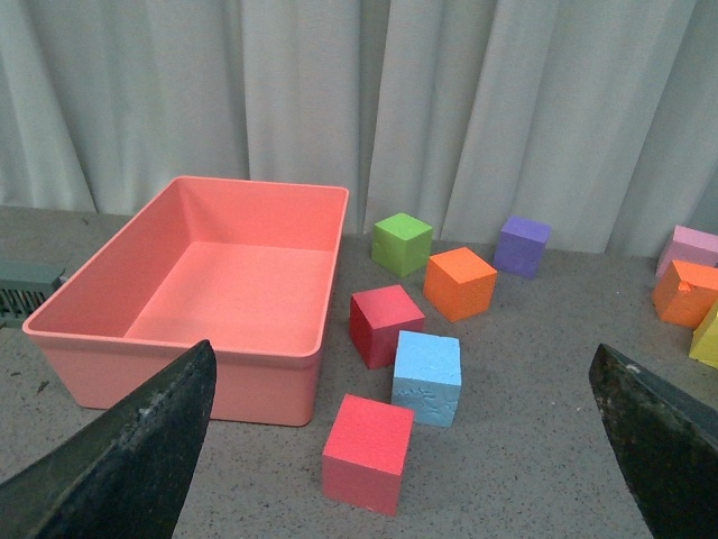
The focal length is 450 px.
Query: In camera terms, does the TCP go up or down to point at the bright red foam cube @ (367, 444)?
Result: down
